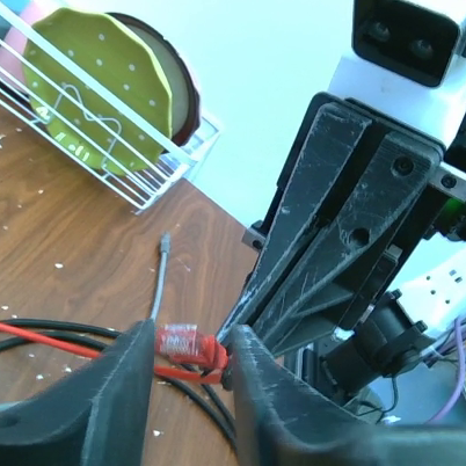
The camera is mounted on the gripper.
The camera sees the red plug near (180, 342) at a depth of 135 millimeters.
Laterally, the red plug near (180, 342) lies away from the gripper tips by 3 millimeters left.
